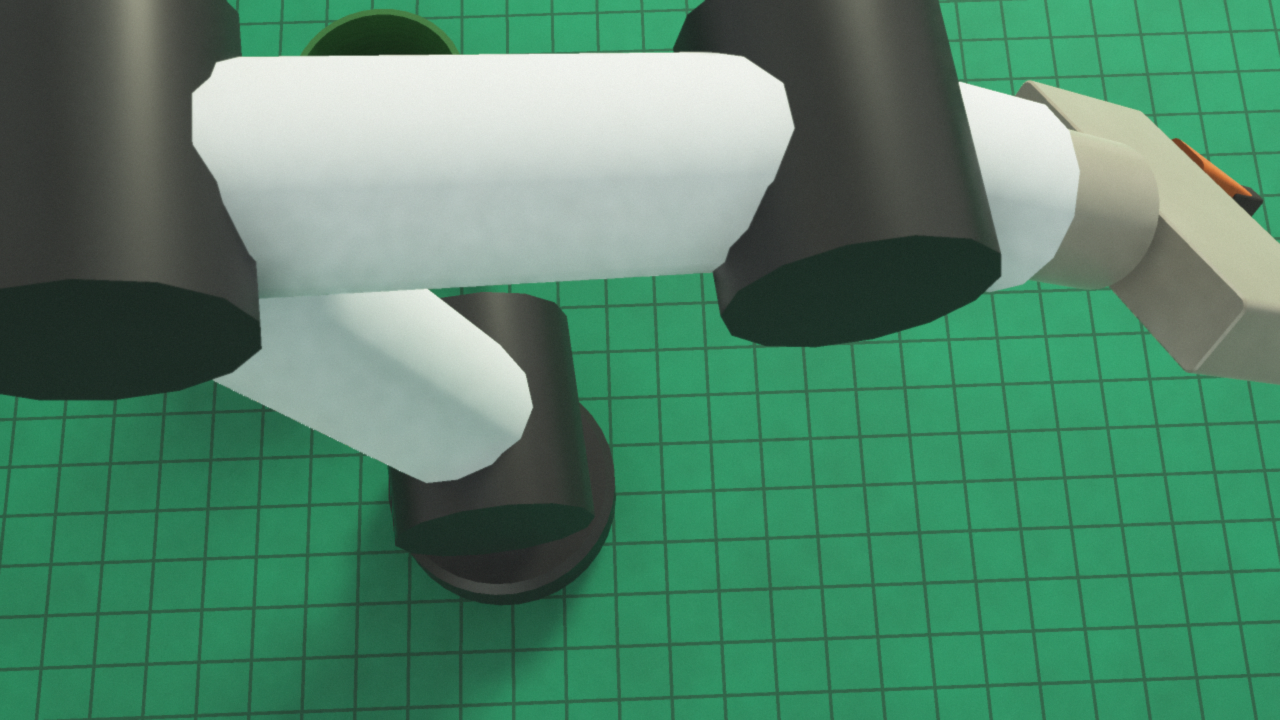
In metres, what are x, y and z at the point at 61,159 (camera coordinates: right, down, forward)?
(-0.127, -0.044, 0.329)

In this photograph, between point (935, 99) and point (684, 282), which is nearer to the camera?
point (935, 99)

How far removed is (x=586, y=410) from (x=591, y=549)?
6.5 centimetres

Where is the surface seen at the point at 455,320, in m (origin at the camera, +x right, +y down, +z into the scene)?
(-0.064, -0.014, 0.518)

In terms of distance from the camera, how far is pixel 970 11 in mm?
805

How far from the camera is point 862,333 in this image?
44.8cm

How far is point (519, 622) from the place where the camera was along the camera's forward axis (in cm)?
69.8

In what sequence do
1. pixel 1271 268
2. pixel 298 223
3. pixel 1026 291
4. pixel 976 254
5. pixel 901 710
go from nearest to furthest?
pixel 298 223 → pixel 976 254 → pixel 1271 268 → pixel 901 710 → pixel 1026 291

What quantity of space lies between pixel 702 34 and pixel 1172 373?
0.411 metres

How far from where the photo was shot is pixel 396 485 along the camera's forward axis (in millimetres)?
579

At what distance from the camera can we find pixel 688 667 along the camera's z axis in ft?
2.266

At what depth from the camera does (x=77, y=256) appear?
322 mm

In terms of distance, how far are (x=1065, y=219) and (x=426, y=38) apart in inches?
13.64

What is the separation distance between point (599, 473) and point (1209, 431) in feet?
0.978

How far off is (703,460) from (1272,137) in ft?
1.132

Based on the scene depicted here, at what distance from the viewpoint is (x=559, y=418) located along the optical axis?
1.915 feet

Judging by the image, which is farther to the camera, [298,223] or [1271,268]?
[1271,268]

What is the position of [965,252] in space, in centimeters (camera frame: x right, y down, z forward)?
(8.6, -2.8, 39.8)

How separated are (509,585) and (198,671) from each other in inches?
6.00

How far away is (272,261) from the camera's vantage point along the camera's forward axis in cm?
36.4

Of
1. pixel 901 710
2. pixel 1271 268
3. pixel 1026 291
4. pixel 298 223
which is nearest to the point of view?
pixel 298 223

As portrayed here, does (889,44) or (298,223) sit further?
(889,44)

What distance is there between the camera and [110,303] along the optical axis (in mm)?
335
